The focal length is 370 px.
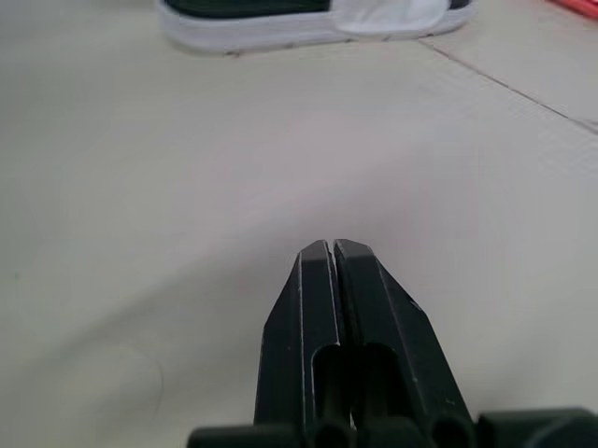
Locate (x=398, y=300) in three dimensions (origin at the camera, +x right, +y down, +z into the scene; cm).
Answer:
(1.8, 1.4, 6.9)

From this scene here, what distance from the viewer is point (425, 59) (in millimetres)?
253

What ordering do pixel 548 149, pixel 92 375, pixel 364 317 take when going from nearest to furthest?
1. pixel 364 317
2. pixel 92 375
3. pixel 548 149

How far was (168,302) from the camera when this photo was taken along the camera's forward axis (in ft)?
0.41

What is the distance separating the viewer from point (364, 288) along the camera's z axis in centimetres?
7.0

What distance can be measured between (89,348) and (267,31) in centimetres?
20.9

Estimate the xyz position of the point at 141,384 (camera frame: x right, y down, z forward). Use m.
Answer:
(-0.048, 0.048, 0.109)

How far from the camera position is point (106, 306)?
121mm

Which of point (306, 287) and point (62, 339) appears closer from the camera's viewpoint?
point (306, 287)

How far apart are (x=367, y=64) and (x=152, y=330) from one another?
0.664 feet

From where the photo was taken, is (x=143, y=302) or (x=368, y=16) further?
(x=368, y=16)

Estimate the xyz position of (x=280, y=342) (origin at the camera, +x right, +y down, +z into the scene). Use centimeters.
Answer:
(-0.3, 2.0, 6.3)

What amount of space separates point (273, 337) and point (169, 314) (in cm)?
6.9

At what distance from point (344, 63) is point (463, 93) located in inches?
3.17

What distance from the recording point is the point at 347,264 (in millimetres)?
76

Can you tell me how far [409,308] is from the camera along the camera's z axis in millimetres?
68

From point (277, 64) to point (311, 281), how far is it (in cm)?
18.0

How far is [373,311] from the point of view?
66mm

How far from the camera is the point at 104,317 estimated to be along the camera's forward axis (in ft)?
0.39

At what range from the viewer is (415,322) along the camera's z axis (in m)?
0.07

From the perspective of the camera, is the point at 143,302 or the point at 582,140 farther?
the point at 582,140

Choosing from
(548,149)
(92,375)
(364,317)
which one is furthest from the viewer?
(548,149)
